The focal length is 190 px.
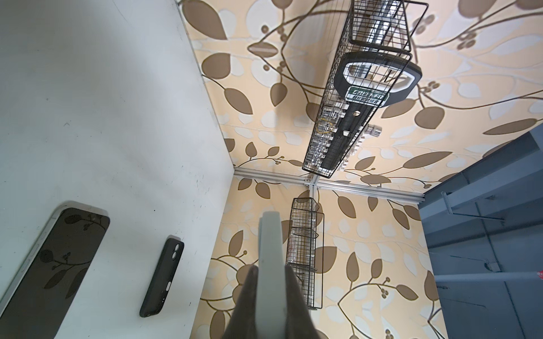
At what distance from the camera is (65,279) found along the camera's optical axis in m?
0.234

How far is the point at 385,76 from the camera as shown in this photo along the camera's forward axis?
12.28 inches

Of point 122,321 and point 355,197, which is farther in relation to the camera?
point 355,197

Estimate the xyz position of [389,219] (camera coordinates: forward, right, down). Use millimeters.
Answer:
(903, 568, 221)

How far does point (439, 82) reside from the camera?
0.471 metres

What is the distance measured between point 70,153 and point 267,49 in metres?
0.426

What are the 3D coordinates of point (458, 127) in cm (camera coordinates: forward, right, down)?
(57.1, 56.8, -12.0)

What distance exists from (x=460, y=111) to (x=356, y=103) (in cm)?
40.0

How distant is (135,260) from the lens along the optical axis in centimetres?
35.7

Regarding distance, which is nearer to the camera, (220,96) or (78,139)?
(78,139)

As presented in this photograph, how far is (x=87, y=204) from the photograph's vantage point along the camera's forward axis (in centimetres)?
25.8

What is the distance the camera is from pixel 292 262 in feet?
2.390

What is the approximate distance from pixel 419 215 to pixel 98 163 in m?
1.180

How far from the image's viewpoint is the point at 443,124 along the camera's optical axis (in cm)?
57.2

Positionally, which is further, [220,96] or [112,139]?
[220,96]

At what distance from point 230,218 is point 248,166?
256 mm

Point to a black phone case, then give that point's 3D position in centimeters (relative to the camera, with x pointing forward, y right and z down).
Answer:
(162,273), at (44.2, -25.4, 22.7)

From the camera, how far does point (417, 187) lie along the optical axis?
0.884 meters
